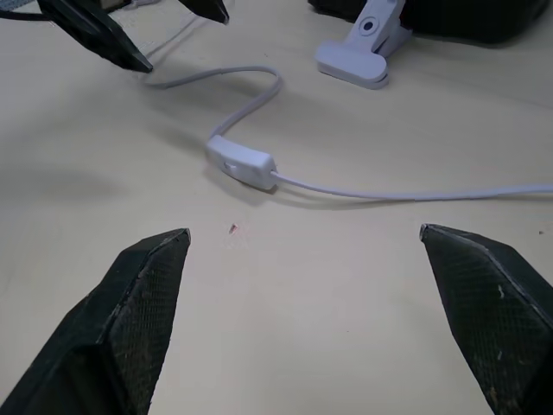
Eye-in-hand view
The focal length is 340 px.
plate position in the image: Not in this picture
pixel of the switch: <243, 162>
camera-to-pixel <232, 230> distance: 0.23 m
